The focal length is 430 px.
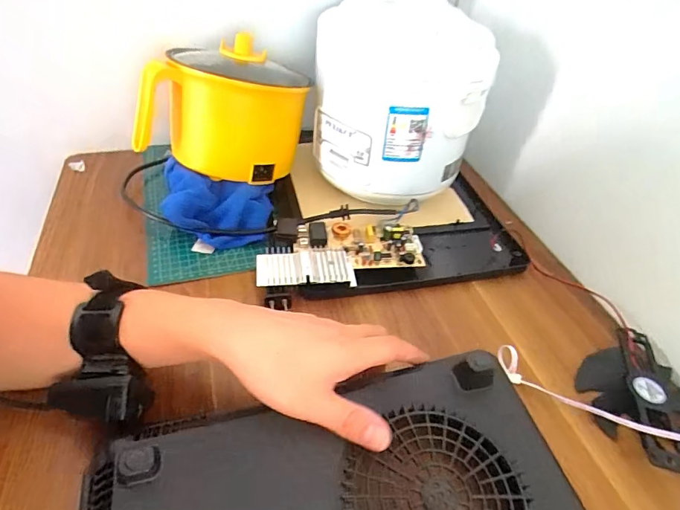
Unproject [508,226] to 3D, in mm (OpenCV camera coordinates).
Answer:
(228, -39, 585)

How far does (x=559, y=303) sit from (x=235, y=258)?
36.6 cm

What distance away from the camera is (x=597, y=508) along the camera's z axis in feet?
1.091

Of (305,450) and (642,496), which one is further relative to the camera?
(642,496)

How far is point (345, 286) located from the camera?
1.487ft

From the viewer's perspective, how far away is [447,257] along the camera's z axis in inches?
20.75

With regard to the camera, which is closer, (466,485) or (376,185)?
(466,485)

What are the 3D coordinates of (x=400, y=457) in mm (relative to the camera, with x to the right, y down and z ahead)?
(41, 136, 290)

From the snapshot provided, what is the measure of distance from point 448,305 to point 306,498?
26.2 centimetres

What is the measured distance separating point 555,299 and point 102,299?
44.5 centimetres

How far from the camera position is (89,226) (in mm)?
518

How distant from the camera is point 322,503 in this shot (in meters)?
0.267

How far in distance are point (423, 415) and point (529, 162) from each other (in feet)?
1.403

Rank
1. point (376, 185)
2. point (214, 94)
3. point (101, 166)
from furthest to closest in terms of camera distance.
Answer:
point (101, 166) → point (376, 185) → point (214, 94)

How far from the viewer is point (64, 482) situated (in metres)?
0.304

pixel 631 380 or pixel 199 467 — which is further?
pixel 631 380

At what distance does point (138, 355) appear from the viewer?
312mm

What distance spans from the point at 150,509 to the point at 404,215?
38.1cm

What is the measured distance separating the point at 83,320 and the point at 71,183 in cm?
36.6

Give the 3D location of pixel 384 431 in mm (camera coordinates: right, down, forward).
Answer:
(29, 116, 283)

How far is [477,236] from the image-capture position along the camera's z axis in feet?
1.799

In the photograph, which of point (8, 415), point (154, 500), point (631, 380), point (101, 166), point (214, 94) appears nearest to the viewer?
point (154, 500)

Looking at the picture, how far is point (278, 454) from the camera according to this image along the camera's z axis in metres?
0.283
